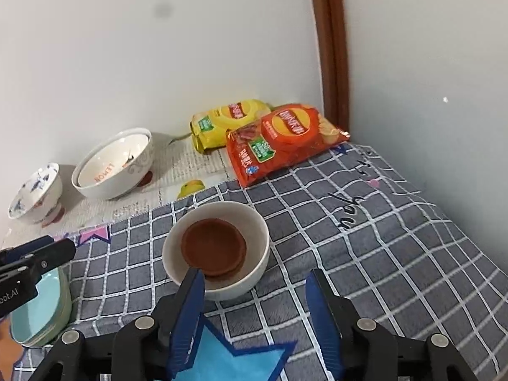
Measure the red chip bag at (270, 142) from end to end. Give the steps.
Real size ≈ 17.6 cm
Edge pixels: (230, 161), (325, 118)
Size in the image = √((325 - 230)² + (161 - 118)²) = 104 px
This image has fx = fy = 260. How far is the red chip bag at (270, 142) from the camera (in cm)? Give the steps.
Distance from the camera = focal length · real size / size in the image = 260 · 17.6 / 104 = 44.0 cm
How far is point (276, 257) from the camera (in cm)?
31.2
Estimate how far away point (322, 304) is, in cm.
9.1
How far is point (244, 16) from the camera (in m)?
0.445
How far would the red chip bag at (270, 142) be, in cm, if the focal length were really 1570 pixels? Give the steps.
Distance from the camera = focal length · real size / size in the image = 1570 · 17.6 / 104 = 265.7 cm
